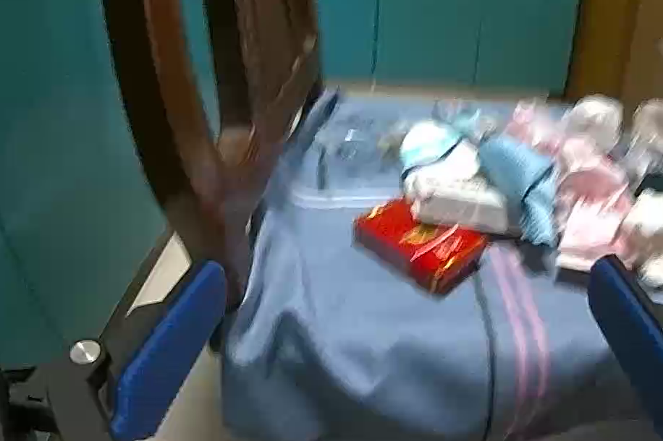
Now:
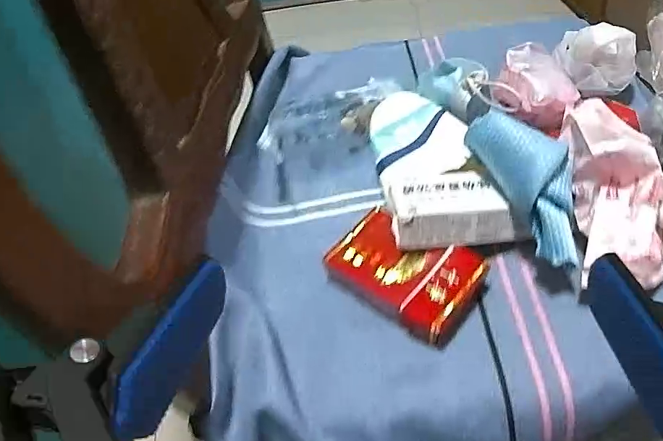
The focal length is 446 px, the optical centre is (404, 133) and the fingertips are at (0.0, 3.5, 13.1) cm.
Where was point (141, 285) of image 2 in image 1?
[230, 169]
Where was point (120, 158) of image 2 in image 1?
[223, 100]
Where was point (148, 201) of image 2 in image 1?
[237, 134]
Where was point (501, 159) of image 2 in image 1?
[501, 163]
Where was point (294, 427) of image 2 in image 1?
[309, 330]
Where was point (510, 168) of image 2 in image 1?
[507, 169]
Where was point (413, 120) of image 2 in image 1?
[437, 145]
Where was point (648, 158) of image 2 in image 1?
[615, 179]
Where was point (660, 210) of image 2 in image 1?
[625, 218]
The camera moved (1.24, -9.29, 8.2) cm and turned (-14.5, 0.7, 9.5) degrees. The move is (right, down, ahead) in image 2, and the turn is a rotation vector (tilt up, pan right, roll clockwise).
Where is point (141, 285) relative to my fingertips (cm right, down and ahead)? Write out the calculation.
Same point in image 1: (230, 169)
Lens distortion: too large to triangulate
Depth by eye ≈ 17.0 cm
Right of the camera ≈ -12.1 cm
Down from the camera ≈ 7.0 cm
Offset = (right, down, depth) - fingertips = (-12.1, 7.0, 17.0) - (0.0, 3.5, 13.1) = (-12.1, 3.5, 3.9) cm
If I closed now, would that point be between the fingertips? no
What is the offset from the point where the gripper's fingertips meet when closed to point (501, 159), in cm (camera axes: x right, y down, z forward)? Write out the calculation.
Same point in image 1: (501, 163)
Lens distortion: small
Without the rotation = (501, 163) rotated by (14.5, -0.7, -9.5) degrees = (491, 33)
Shift in y = 33 - 159 = -126 px
Pixels from centre = 33 - 133 = -100 px
Depth = (focal length * move down - pixels from centre * move ahead) / shift = (446 * (-9.29) - (-100) * 8.2) / (-126) = (-4143.34 - (-820)) / (-126) = -3323.34 / (-126) = 26.4 cm
Right of the camera = (x - centre x) * depth / focal length = (501 - 404) * 26.4 / 446 = 5.7 cm
Down from the camera = (y - centre y) * depth / focal length = (159 - 133) * 26.4 / 446 = 1.5 cm
Offset = (right, down, depth) - fingertips = (5.7, 1.5, 26.4) - (0.0, 3.5, 13.1) = (5.7, -2.0, 13.3) cm
If I closed now, would that point be between the fingertips? no
